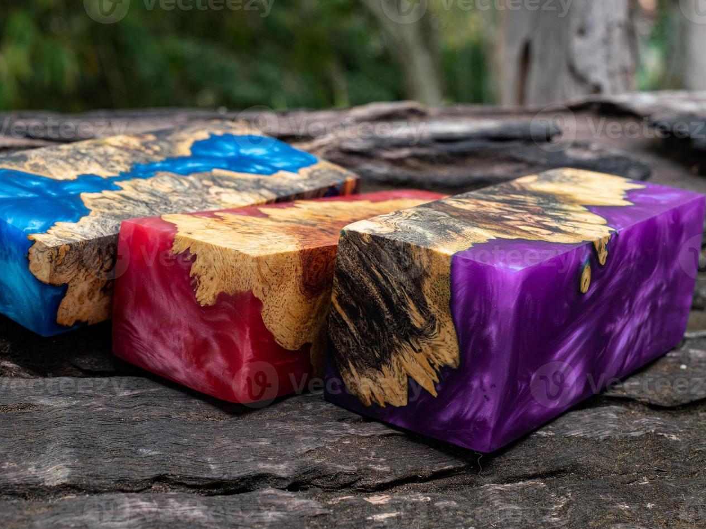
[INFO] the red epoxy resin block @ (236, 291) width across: 4.0 centimetres
